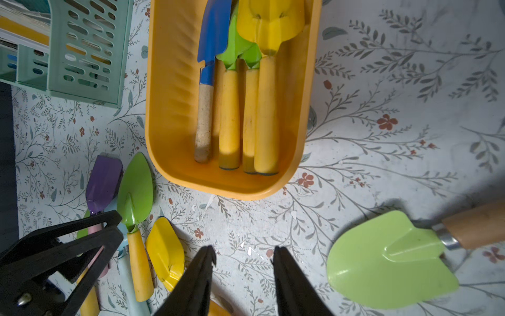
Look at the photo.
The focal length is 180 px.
By how much should the gripper move forward to bring its tips level with the pale green shovel blade at (386, 269), in cm? -> 4.5
How far must I translate sideways so my jaws align with the yellow plastic toy shovel at (271, 21), in cm? Use signs: + is left. -> -2.2
The pale green shovel blade at (386, 269) sits on which side of the fingers, left or right? -> right
Given the wrist camera frame, should the end effector be moved up or down to point directly at the yellow plastic toy shovel at (271, 21)? -> up
How far forward of the tool tip is the yellow plastic toy shovel at (271, 21), along the tool axis, in cm? -> 13.1
